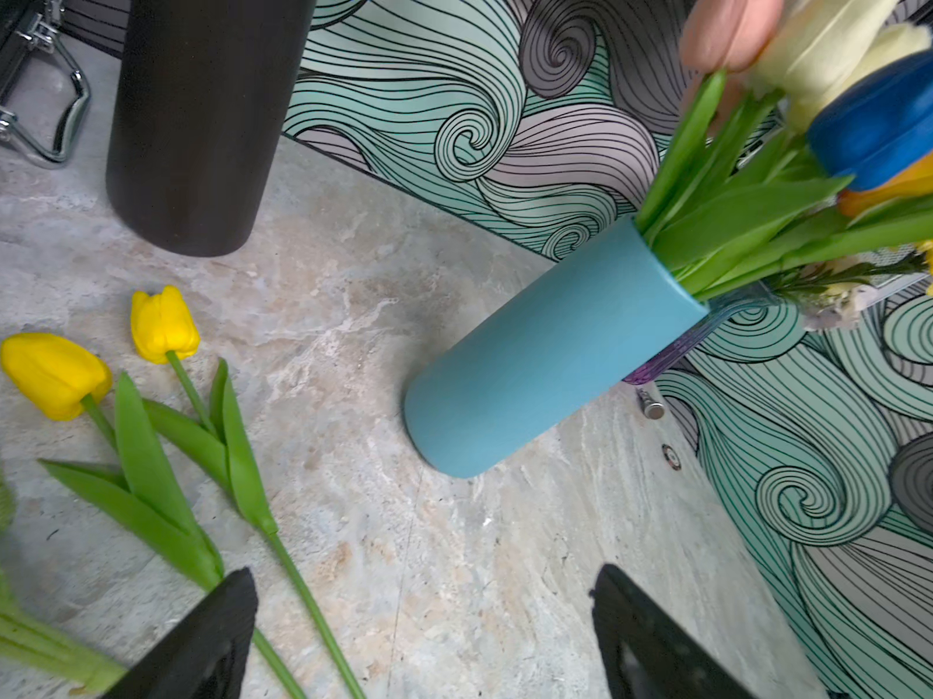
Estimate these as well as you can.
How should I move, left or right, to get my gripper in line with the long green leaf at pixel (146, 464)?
left

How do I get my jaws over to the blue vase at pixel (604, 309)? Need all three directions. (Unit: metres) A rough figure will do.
right by 0.10 / up by 0.01 / forward by 0.15

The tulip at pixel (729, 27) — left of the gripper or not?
nope

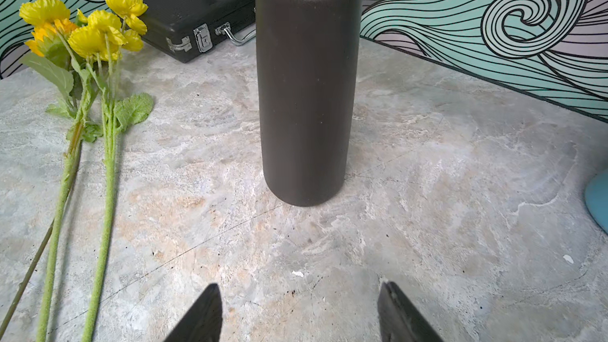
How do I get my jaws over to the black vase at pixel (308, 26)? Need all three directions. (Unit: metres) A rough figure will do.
right by 0.01 / up by 0.07 / forward by 0.13

